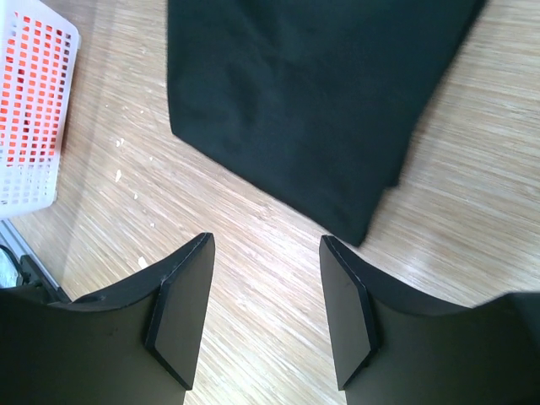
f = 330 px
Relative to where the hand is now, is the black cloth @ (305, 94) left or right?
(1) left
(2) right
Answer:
(2)
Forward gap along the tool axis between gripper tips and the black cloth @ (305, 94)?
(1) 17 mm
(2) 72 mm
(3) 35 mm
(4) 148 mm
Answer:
(4)
